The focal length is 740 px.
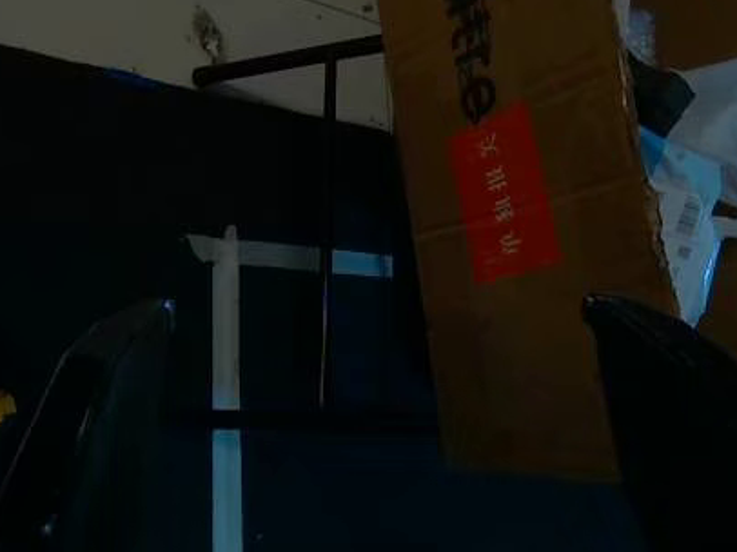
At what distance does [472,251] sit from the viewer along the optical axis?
0.483m

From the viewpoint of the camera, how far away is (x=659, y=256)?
385 millimetres

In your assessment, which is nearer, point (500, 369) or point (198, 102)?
point (500, 369)

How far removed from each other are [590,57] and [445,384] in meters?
0.235

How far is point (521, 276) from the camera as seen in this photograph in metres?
0.454

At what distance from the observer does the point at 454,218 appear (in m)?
0.493

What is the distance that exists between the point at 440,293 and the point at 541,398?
100mm

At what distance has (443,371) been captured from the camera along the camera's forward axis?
513 millimetres

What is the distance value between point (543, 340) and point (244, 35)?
2.205 feet

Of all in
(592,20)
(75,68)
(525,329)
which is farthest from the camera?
(75,68)

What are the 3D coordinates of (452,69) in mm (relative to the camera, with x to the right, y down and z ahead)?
(56, -137, 482)

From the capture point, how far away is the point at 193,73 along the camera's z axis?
893mm

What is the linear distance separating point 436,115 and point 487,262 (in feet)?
0.353

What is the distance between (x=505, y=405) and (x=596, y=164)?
6.42 inches

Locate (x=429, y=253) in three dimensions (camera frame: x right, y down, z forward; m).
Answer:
(0.042, -0.016, 0.514)

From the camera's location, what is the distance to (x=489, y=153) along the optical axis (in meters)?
0.464

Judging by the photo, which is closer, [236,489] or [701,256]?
[701,256]

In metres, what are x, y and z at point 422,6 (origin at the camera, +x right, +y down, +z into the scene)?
(0.037, -0.188, 0.500)

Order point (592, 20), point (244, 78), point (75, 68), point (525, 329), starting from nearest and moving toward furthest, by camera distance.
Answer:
point (592, 20)
point (525, 329)
point (75, 68)
point (244, 78)

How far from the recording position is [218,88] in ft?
3.016

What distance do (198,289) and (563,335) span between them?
0.518 meters

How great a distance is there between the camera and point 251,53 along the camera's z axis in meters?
0.951

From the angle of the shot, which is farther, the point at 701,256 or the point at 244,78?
the point at 244,78
